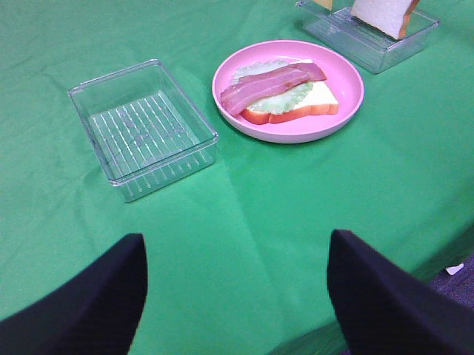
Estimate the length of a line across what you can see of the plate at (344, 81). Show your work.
True size ≈ 20.7 cm
Opposite edges: (212, 91), (363, 91)
Size in pixels = 363 - 212 = 151 px
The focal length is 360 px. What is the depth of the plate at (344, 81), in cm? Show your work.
Distance from the camera = focal length · true size / size in pixels = 360 · 20.7 / 151 = 49.4 cm
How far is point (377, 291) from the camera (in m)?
0.086
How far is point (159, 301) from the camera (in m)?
0.353
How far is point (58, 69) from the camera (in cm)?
60.4
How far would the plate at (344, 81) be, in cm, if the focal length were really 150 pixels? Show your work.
Distance from the camera = focal length · true size / size in pixels = 150 · 20.7 / 151 = 20.6 cm
